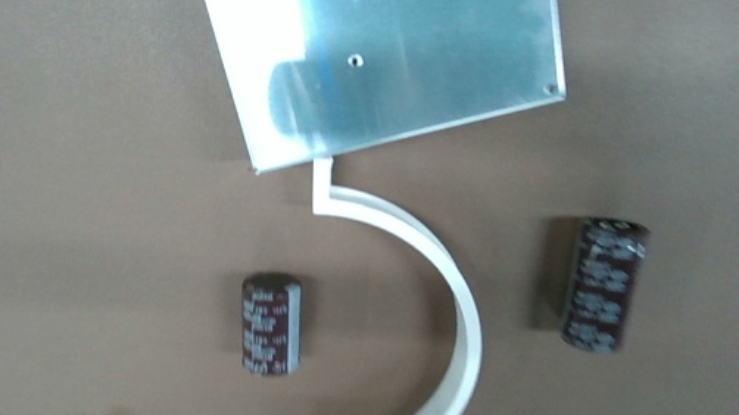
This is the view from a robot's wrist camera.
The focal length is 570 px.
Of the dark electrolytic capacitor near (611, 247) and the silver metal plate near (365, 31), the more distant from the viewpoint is the dark electrolytic capacitor.
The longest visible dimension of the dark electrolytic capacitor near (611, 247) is 0.065 metres.
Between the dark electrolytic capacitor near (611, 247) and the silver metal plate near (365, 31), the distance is 0.148 metres.
